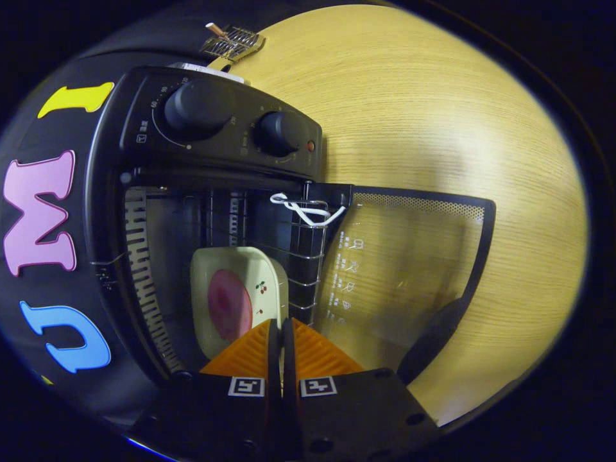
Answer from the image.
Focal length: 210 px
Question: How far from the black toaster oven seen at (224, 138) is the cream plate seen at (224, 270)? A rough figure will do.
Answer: 14 cm

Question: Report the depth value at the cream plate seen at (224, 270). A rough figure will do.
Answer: 19 cm

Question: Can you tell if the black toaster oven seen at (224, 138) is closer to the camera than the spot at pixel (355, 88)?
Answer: yes

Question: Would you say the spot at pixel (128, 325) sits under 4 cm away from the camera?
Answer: no

